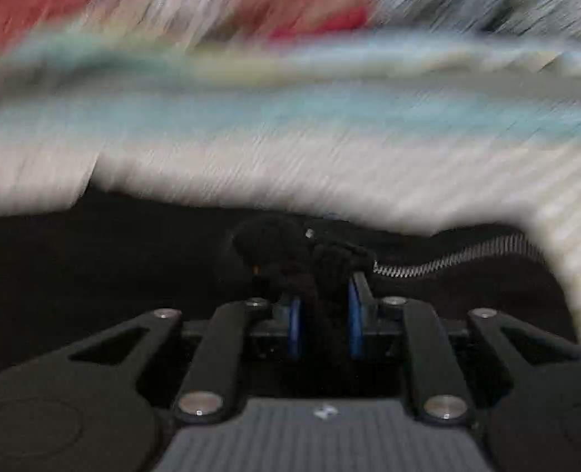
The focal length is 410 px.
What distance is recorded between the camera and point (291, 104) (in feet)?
1.670

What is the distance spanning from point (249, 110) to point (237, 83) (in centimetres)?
11.6

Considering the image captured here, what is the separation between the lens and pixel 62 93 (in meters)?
0.706

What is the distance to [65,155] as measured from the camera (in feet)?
1.603

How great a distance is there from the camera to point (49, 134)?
1.805ft

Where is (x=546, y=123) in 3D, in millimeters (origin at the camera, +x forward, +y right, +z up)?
(401, 294, 124)

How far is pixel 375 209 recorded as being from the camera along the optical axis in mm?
324

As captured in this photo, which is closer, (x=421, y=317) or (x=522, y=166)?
(x=421, y=317)

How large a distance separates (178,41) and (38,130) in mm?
291

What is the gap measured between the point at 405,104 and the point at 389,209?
0.710 ft

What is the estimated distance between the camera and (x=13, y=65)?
0.734 m

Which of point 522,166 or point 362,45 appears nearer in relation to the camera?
point 522,166

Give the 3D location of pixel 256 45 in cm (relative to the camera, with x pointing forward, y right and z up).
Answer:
(66.4, -6.2, 32.6)

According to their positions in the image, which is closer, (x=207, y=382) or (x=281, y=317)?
(x=207, y=382)

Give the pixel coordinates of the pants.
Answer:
(53,273)

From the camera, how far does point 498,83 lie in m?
0.499

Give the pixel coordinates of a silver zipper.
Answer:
(443, 263)

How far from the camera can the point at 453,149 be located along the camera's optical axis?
38.2 centimetres

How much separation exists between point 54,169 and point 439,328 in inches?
20.16
